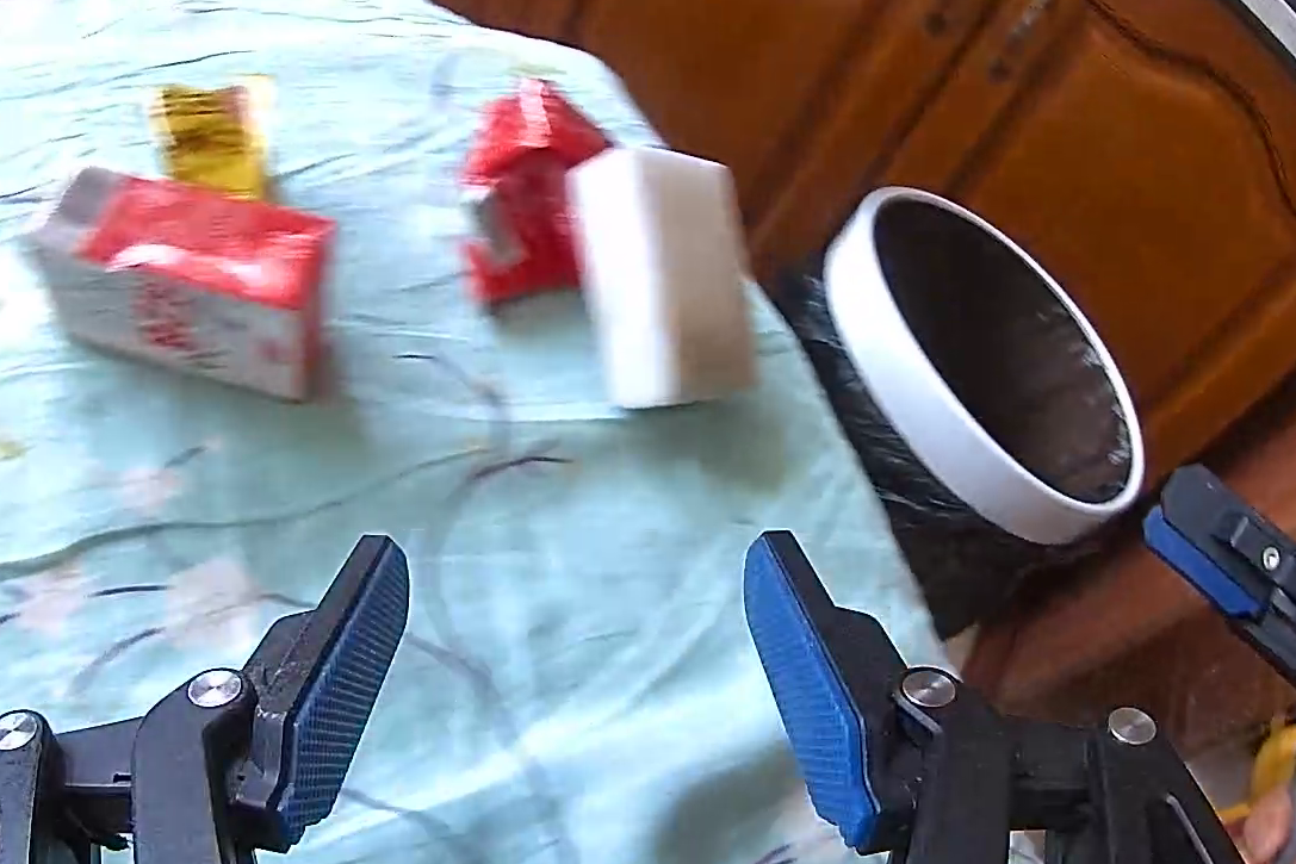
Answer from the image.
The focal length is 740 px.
Cutting the print down the middle and keeping only the right piece, would you still have most of the yellow wrapper?
no
If you packed items into a bag while scanning the picture left to right, would the yellow wrapper go in after the white foam block at pixel (x=661, y=235)?
no
